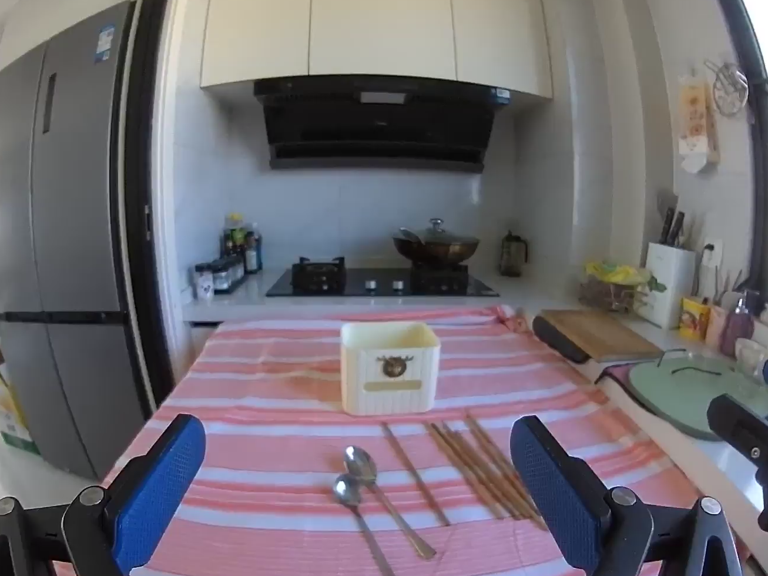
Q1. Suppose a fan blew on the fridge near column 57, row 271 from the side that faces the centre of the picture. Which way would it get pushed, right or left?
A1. left

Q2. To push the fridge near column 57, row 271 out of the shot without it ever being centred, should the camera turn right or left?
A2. right

